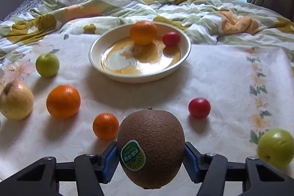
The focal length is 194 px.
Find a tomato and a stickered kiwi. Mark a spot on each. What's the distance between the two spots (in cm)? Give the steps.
Tomato: at (171, 39), depth ≈ 38.5 cm
Stickered kiwi: at (150, 148), depth ≈ 11.1 cm
Difference across the image ≈ 16.0 cm
Depth difference = 38.5 − 11.1 = 27.4 cm
Straight-line distance = √(difference across the image² + depth difference²) = √(16.0² + 27.4²) = 31.7 cm
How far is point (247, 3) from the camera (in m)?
1.05
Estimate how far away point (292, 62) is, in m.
0.64
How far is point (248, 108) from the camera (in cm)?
28.4
